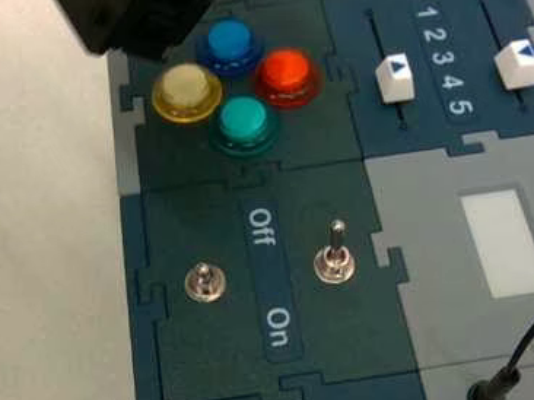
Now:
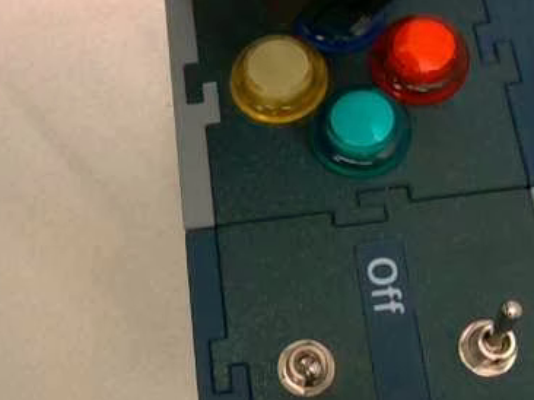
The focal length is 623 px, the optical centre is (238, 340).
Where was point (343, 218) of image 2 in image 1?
[232, 184]
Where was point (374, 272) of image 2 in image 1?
[254, 218]
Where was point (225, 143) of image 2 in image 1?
[148, 138]
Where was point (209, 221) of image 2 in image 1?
[136, 190]
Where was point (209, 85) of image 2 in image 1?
[137, 99]
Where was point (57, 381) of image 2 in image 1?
[24, 342]
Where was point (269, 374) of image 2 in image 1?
[178, 288]
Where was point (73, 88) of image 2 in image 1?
[39, 121]
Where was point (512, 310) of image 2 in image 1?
[338, 226]
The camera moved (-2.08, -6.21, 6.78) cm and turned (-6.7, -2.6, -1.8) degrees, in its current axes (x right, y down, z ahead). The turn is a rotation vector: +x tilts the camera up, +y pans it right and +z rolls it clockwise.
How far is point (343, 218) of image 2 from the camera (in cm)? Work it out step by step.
In image 1: (232, 184)
Lens distortion: small
Corrected for the turn = (232, 184) rotated by (6.7, 2.6, 1.8) degrees = (267, 104)
Disparity in y = 104 − 218 = -114 px
Pixels from centre = 104 − 340 = -236 px
Depth = (focal length × move down − pixels from centre × move ahead) / disparity = (623 × (-6.21) − (-236) × 6.78) / (-114) = (-3868.83 − (-1600.08)) / (-114) = -2268.75 / (-114) = 19.9 cm
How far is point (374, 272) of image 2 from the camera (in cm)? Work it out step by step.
In image 1: (254, 218)
Lens distortion: small
Corrected for the turn = (254, 218) rotated by (6.7, 2.6, 1.8) degrees = (288, 141)
Disparity in y = 141 − 272 = -131 px
Pixels from centre = 141 − 340 = -199 px
Depth = (focal length × move down − pixels from centre × move ahead) / disparity = (623 × (-6.21) − (-199) × 6.78) / (-131) = (-3868.83 − (-1349.22)) / (-131) = -2519.61 / (-131) = 19.2 cm
